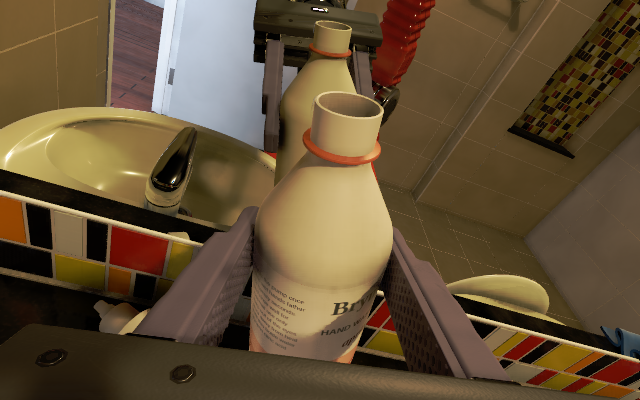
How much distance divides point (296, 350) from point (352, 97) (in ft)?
0.411

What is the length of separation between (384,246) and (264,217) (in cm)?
5.5

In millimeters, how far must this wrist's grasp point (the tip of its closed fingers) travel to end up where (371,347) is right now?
225

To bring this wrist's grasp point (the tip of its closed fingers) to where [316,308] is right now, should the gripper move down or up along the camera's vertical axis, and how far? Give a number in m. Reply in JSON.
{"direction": "down", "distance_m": 0.028}

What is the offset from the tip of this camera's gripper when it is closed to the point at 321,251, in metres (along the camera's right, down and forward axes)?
(0.001, 0.000, -0.065)

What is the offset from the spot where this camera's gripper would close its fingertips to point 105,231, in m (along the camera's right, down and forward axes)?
(-0.167, 0.004, 0.066)

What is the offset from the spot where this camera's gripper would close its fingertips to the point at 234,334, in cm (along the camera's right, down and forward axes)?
(-8.2, 10.9, 13.0)

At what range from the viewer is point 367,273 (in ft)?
0.496

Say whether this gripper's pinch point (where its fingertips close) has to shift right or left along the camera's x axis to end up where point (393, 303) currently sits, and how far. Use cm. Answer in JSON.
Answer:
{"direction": "right", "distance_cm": 3.2}

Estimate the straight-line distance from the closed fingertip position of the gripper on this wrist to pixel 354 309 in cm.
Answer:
5.6

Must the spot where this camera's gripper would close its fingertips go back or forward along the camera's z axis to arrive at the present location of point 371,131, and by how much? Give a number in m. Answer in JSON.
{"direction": "back", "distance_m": 0.076}

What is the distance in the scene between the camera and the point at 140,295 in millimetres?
321

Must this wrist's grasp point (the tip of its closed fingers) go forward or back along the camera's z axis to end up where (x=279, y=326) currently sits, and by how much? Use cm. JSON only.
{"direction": "back", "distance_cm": 3.6}

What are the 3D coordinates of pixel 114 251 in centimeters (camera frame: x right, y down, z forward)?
(-16.8, 4.2, 28.7)

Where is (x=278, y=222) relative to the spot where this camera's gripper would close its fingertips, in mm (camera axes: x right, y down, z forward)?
(-17, -11, -58)

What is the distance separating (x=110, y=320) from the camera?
272 millimetres

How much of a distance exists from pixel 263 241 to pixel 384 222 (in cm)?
5.4

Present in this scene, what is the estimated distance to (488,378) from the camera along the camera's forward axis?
0.298 ft

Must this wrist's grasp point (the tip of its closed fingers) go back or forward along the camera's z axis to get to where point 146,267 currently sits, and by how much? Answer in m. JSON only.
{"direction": "forward", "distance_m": 0.091}

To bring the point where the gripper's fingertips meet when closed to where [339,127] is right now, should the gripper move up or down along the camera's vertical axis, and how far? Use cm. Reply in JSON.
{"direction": "up", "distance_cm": 4.7}
